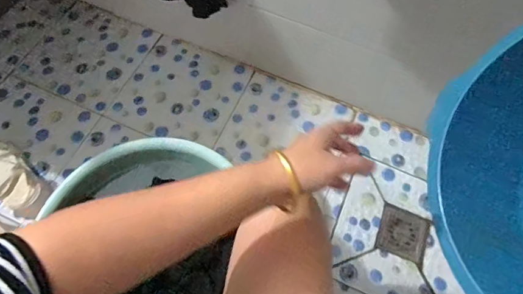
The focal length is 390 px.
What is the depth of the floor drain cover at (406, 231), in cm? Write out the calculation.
Opposite edges: (379, 226), (426, 244)
Actual span ≈ 11.6 cm
Apparent span = √((426 - 379)² + (244 - 226)²) = 50 px
Depth = focal length × actual span / apparent span = 390 × 11.6 / 50 = 90.5 cm
